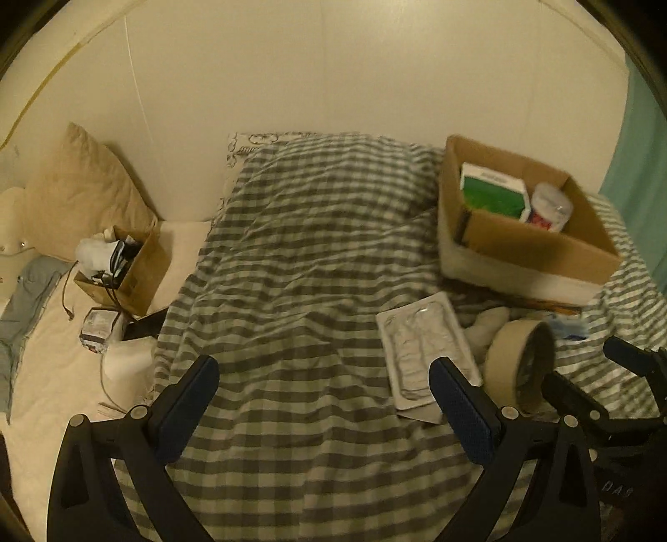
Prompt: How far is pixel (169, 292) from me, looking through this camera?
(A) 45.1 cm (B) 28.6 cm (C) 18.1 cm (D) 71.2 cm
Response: (A)

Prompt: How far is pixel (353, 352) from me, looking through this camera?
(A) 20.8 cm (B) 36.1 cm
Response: (A)

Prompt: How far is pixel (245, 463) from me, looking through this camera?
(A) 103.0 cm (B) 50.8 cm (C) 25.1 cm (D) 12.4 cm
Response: (D)

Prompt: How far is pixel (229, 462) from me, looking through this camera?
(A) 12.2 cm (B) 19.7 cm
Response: (A)

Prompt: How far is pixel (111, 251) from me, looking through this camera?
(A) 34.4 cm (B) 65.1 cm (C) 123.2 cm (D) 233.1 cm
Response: (A)

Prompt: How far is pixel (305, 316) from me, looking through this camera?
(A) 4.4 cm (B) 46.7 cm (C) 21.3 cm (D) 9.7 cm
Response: (C)

